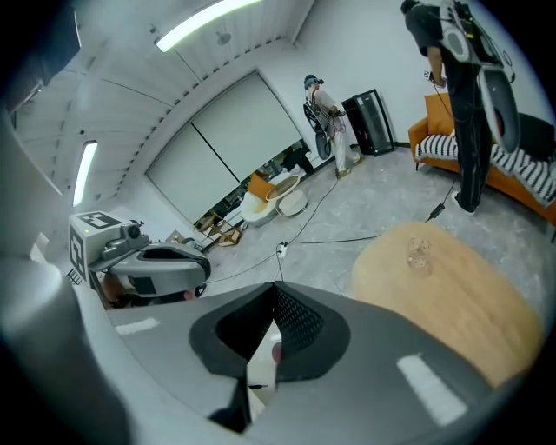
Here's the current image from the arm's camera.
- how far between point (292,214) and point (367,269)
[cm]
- 156.3 cm
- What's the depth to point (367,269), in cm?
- 47.9 cm
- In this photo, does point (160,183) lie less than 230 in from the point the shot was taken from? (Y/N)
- Y
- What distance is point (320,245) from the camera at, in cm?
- 131.8 cm
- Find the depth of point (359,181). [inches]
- 65.5 in
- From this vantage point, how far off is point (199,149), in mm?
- 2417 mm
